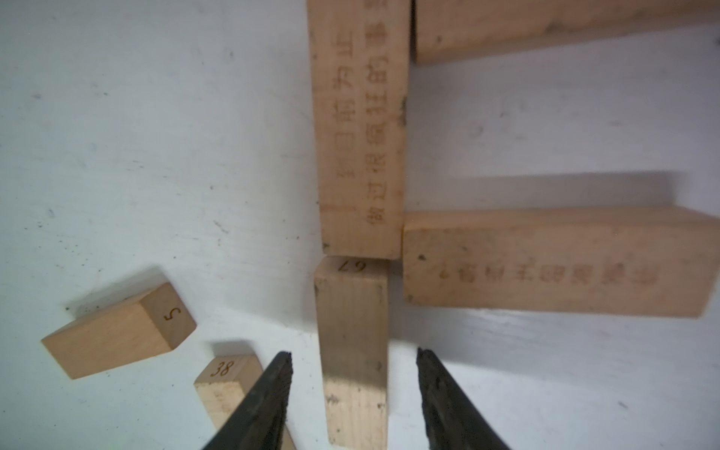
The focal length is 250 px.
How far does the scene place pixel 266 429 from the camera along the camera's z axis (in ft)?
0.24

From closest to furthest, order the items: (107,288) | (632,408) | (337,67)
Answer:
1. (337,67)
2. (632,408)
3. (107,288)

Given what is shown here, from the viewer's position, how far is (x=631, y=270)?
0.06 metres

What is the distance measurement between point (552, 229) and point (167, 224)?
134mm

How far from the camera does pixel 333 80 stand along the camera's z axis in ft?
0.21

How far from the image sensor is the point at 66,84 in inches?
3.61

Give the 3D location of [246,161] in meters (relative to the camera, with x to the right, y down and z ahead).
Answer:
(-0.039, -0.020, 0.088)

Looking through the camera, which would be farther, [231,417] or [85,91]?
[85,91]

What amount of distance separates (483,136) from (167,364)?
0.17 m

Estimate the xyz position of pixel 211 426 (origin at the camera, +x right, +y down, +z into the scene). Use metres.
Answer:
(-0.081, 0.107, 0.140)

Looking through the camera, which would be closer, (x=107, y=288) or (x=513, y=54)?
(x=513, y=54)

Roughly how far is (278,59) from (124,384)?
18.5 centimetres

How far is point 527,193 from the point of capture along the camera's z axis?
7.6 cm

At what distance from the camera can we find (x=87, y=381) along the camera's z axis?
150 mm

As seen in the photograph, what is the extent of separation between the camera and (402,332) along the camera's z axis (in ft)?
0.33

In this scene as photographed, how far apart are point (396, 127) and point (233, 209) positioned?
2.64 inches

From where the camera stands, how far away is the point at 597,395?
0.09 metres

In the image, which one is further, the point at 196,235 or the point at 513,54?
the point at 196,235

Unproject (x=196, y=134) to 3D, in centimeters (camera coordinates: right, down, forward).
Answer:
(-5.7, -2.9, 8.8)

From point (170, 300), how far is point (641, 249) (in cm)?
16.2

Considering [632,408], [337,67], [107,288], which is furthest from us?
[107,288]

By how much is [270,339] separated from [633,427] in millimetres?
143

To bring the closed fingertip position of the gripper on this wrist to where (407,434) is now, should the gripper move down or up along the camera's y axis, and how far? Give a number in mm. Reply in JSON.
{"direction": "down", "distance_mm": 40}

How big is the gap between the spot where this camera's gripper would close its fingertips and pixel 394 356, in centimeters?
1.7

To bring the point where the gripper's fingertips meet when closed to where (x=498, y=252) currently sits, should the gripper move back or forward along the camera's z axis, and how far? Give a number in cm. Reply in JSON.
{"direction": "back", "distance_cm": 2.6}

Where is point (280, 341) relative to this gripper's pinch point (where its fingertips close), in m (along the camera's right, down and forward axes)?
(-0.034, -0.001, 0.017)

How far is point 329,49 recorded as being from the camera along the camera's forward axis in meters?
0.06
